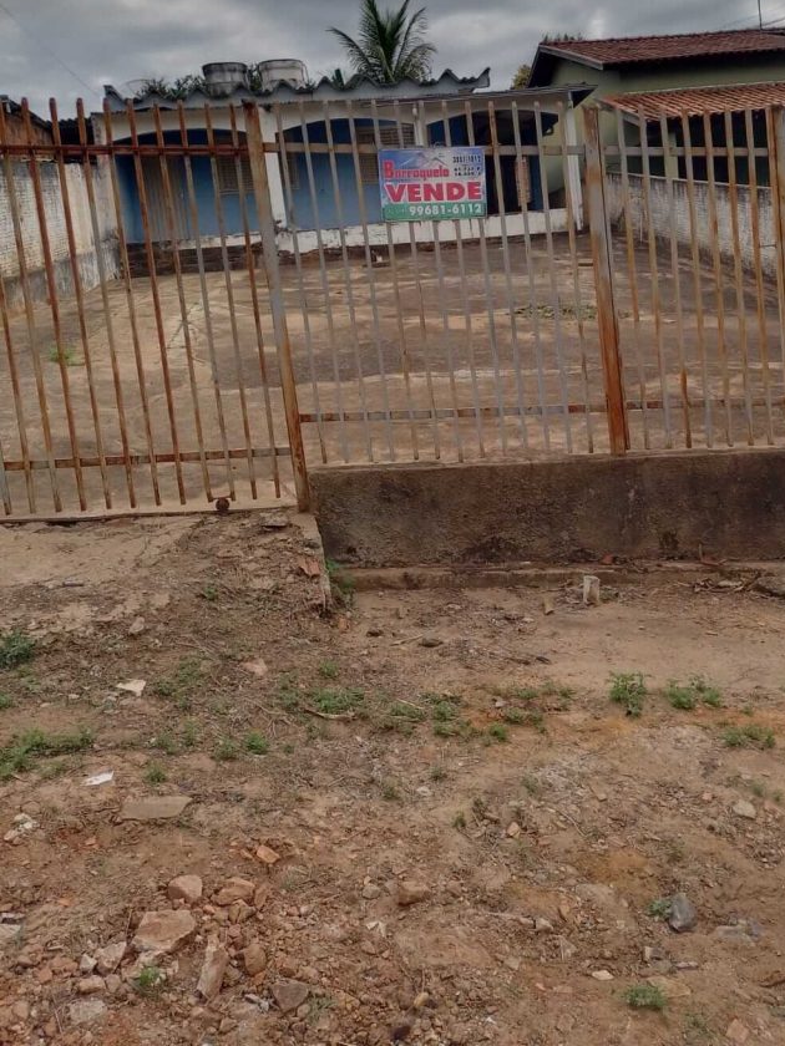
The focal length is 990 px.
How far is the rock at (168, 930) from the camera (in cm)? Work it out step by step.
Edges: (134, 933), (194, 933)
Actual size ≈ 14.1 cm
Size in pixels = 194 - 134 = 60 px
Depth = focal length * actual size / size in pixels = 990 * 14.1 / 60 = 232.7 cm
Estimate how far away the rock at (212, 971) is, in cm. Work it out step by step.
Edges: (218, 937), (203, 999)
Actual size ≈ 14.4 cm
Size in pixels = sqrt((218 - 203)^2 + (999 - 937)^2) = 64 px
Depth = focal length * actual size / size in pixels = 990 * 14.4 / 64 = 222.8 cm
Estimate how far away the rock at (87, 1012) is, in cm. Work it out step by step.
Edges: (67, 1012), (107, 1012)
Actual size ≈ 8.5 cm
Size in pixels = 107 - 67 = 40 px
Depth = focal length * actual size / size in pixels = 990 * 8.5 / 40 = 210.4 cm
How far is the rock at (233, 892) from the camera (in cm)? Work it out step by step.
Edges: (211, 898), (255, 890)
Actual size ≈ 11.3 cm
Size in pixels = sqrt((255 - 211)^2 + (898 - 890)^2) = 45 px
Depth = focal length * actual size / size in pixels = 990 * 11.3 / 45 = 248.6 cm
